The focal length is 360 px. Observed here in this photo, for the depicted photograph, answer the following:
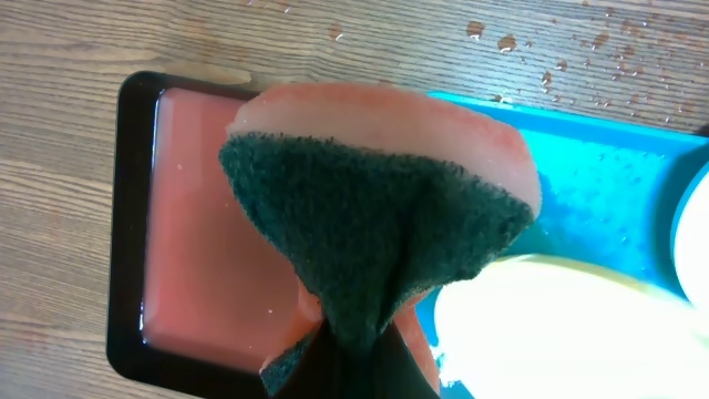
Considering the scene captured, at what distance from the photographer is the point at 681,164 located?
273 mm

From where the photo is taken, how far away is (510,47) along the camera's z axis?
0.904ft

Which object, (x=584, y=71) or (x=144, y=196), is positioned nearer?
(x=584, y=71)

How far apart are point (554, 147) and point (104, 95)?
0.389 meters

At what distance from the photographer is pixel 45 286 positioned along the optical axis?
365 mm

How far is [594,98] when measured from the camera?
10.81 inches

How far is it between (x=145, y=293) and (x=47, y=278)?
113 mm

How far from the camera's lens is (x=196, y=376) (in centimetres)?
34.2

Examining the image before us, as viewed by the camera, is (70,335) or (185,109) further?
(70,335)

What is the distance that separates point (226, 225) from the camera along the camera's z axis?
326 millimetres

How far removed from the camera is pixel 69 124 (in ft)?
1.084

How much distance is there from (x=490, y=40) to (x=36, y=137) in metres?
0.416

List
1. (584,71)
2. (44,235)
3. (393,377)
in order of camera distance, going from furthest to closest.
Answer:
(44,235)
(584,71)
(393,377)

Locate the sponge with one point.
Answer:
[377,211]

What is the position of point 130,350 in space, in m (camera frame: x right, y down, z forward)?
(-0.216, 0.143, 0.340)

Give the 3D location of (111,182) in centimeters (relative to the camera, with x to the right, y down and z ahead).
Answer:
(-23.0, -1.7, 33.5)

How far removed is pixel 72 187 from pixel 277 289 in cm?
22.1

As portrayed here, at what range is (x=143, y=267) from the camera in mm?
339
